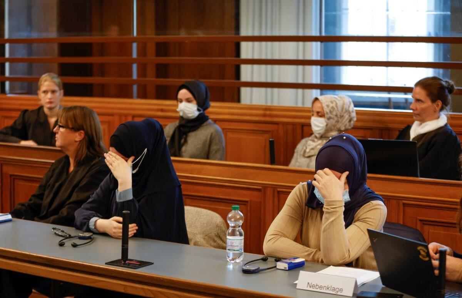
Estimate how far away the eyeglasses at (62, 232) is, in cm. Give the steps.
Edges: (51, 229), (71, 236)
Real size across the line of sight ≈ 10.6 cm
Size in pixels = sqrt((71 - 51)^2 + (236 - 229)^2) = 21 px
Focal length ≈ 1090 px
Distance from the camera = focal length * real size / size in pixels = 1090 * 10.6 / 21 = 550.2 cm
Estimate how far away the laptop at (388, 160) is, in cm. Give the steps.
Edges: (358, 139), (419, 176)
Real size across the line of sight ≈ 43.6 cm
Size in pixels = sqrt((419 - 358)^2 + (176 - 139)^2) = 71 px
Distance from the camera = focal length * real size / size in pixels = 1090 * 43.6 / 71 = 669.4 cm
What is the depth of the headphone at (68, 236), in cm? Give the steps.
Edges: (51, 230), (94, 238)
Real size across the line of sight ≈ 20.8 cm
Size in pixels = sqrt((94 - 51)^2 + (238 - 230)^2) = 44 px
Distance from the camera = focal length * real size / size in pixels = 1090 * 20.8 / 44 = 515.3 cm
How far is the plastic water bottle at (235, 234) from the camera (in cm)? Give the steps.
Edges: (235, 205), (235, 262)
Real size across the line of sight ≈ 23.7 cm
Size in pixels = 262 - 205 = 57 px
Distance from the camera = focal length * real size / size in pixels = 1090 * 23.7 / 57 = 453.2 cm
